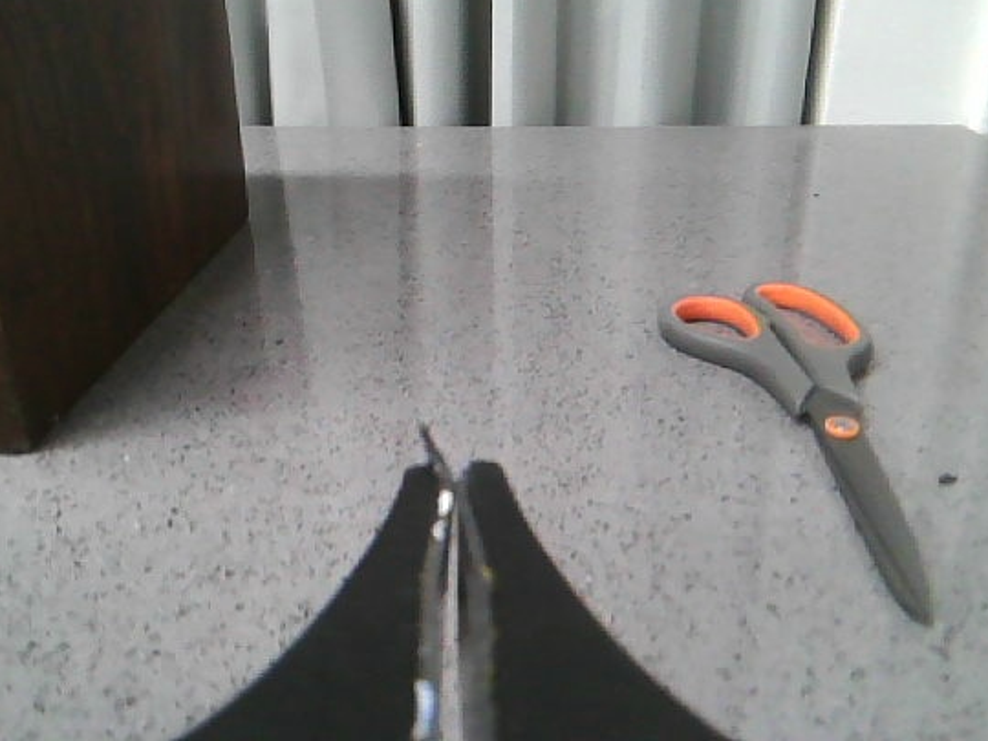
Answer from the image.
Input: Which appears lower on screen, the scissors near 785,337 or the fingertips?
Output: the fingertips
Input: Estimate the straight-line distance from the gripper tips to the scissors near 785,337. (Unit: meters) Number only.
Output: 0.272
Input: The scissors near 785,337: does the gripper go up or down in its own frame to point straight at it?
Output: down
